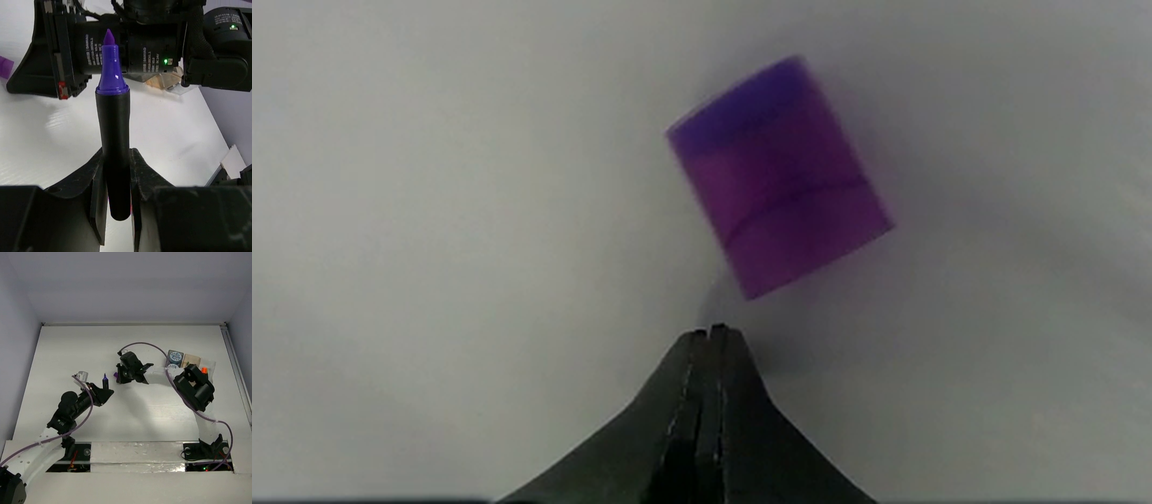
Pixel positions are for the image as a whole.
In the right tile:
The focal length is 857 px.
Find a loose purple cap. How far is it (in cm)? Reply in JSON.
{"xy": [780, 173], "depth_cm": 13.5}
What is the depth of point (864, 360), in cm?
14.0
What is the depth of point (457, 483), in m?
0.180
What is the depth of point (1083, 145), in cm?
12.1
